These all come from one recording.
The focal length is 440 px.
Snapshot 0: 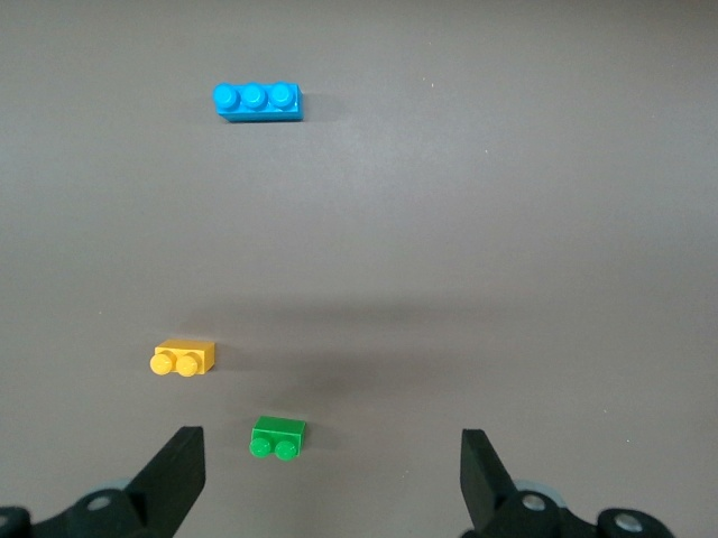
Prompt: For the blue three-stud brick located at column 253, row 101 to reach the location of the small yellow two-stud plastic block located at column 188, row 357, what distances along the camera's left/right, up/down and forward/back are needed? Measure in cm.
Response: left: 9.0 centimetres / down: 29.6 centimetres / forward: 4.2 centimetres

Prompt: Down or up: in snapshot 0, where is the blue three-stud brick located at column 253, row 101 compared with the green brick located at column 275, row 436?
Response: up

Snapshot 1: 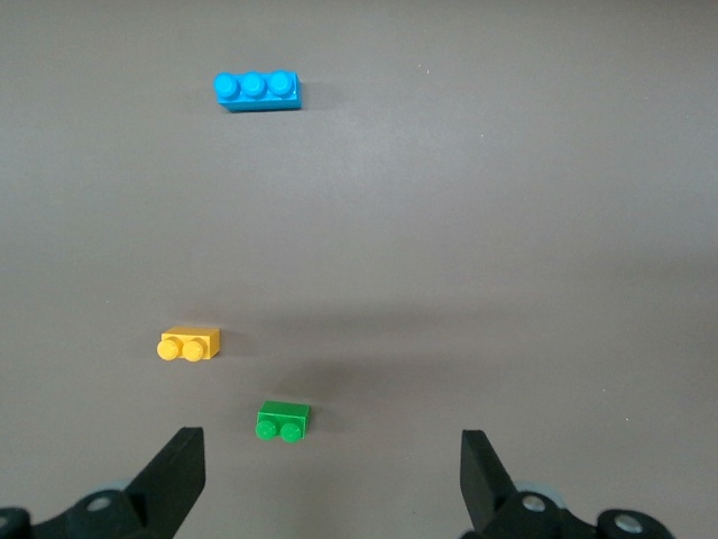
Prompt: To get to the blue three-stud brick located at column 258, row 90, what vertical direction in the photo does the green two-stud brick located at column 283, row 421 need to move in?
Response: up

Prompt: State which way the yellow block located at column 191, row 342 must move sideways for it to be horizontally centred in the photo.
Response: right

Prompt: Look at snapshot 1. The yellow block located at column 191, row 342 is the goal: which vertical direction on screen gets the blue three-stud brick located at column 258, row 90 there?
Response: down

